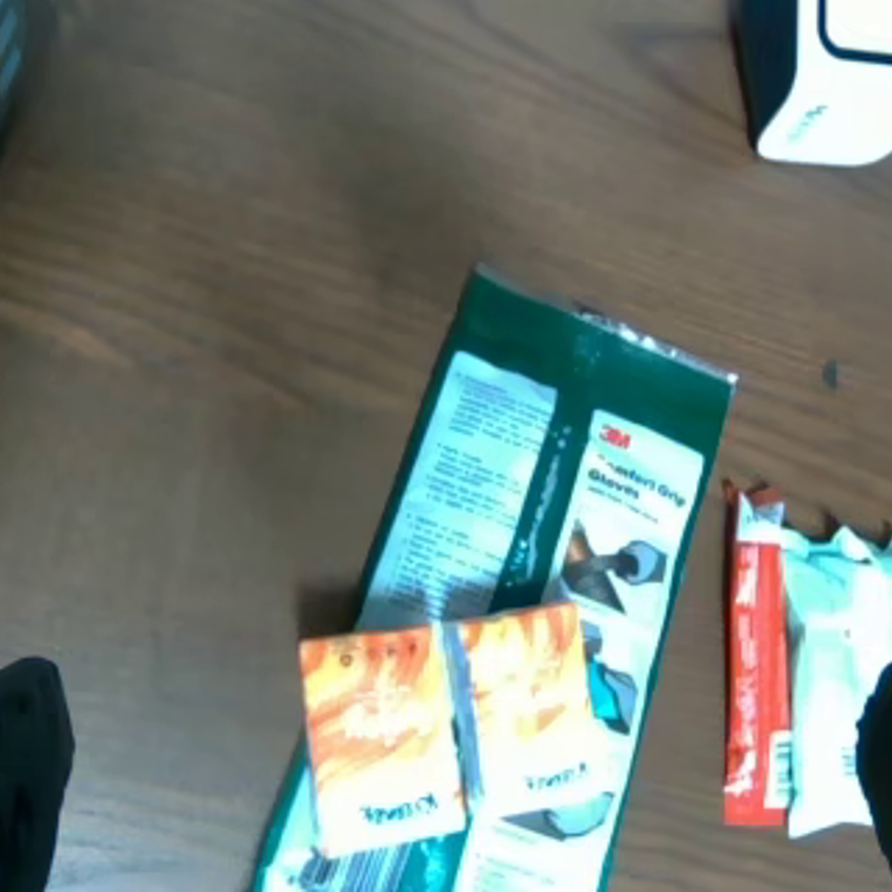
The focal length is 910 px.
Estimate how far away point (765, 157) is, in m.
0.504
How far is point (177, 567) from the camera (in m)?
0.365
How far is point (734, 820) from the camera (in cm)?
39.5
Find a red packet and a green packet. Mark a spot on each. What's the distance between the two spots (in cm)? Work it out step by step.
Red packet: pixel (759, 751), depth ≈ 39.6 cm
Green packet: pixel (542, 511), depth ≈ 40.2 cm
Gap in the image plane ≈ 14.2 cm
Depth gap = 40.2 − 39.6 = 0.6 cm
Distance = √(gap in the image plane² + depth gap²) = √(14.2² + 0.6²) = 14.2 cm
